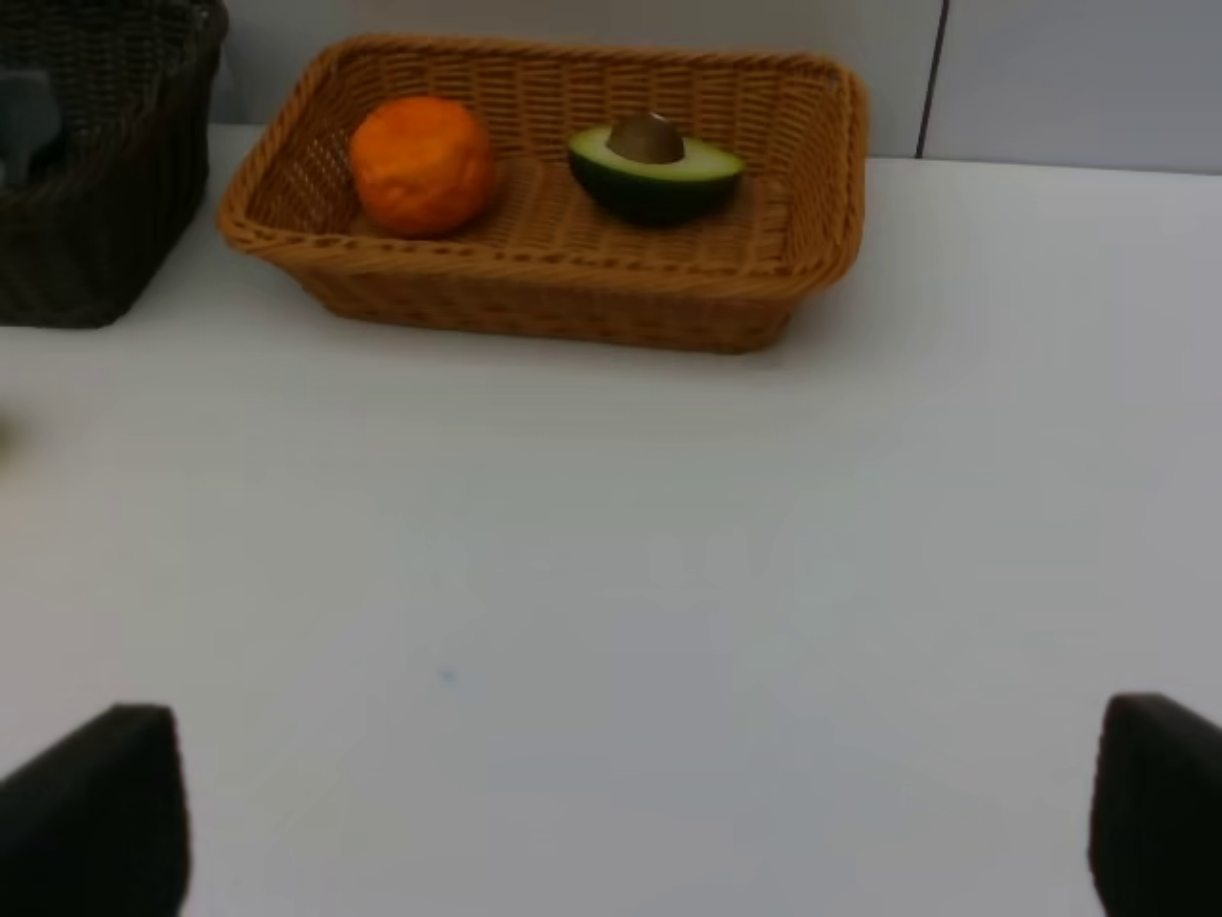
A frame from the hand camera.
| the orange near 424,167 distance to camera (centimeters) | 56.3 |
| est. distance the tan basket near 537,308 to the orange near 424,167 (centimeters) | 9.6 |
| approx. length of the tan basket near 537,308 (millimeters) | 295 |
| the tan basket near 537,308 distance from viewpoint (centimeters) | 53.6 |
